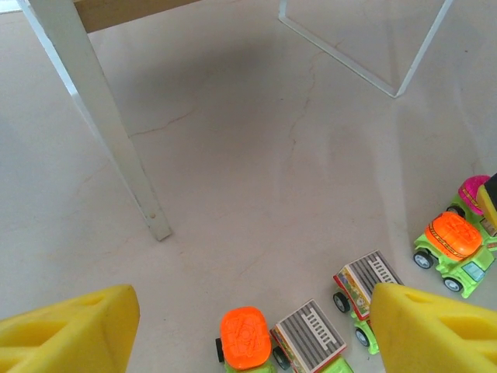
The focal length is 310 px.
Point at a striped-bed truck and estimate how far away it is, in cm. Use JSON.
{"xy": [311, 334], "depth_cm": 15.7}
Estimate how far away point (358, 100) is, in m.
0.324
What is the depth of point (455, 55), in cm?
38.2
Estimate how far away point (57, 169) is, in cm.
26.0
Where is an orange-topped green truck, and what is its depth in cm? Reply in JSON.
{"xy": [244, 339], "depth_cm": 15.6}
